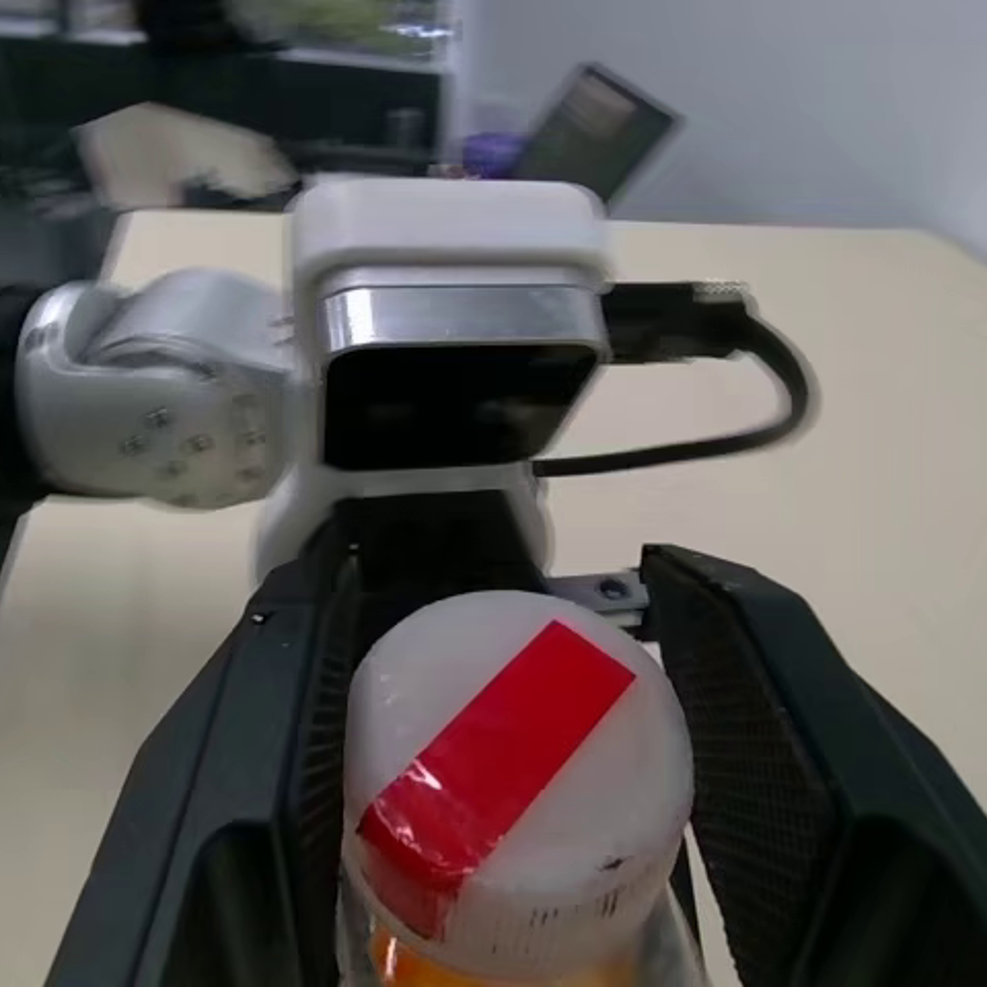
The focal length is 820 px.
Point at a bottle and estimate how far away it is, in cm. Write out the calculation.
Pixel: (519, 772)
Edge pixels: (344, 788), (691, 788)
Size in pixels = 691 − 344 = 347 px
True size ≈ 3.3 cm
Distance from the camera = focal length × true size ÷ size in pixels = 820 × 3.3 ÷ 347 = 7.8 cm
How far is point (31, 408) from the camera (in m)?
0.211
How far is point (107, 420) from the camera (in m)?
0.209
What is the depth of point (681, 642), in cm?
9.0
